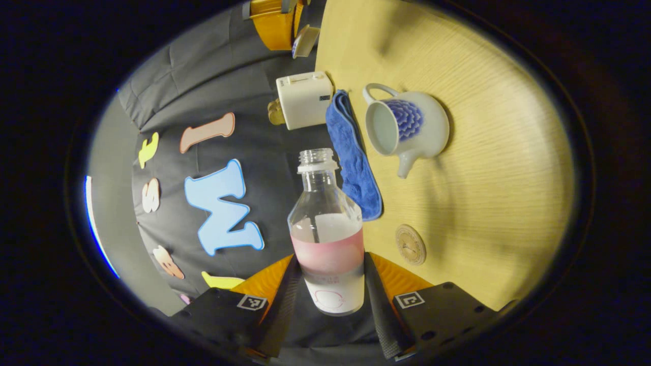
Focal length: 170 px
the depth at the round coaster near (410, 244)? Roughly 10 inches.
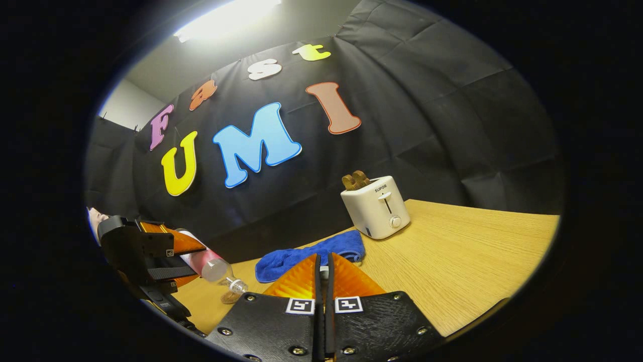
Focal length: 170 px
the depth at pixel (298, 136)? Roughly 25 inches.
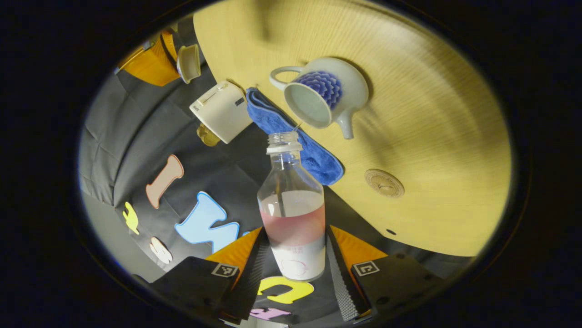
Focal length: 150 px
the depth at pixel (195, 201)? Roughly 21 inches.
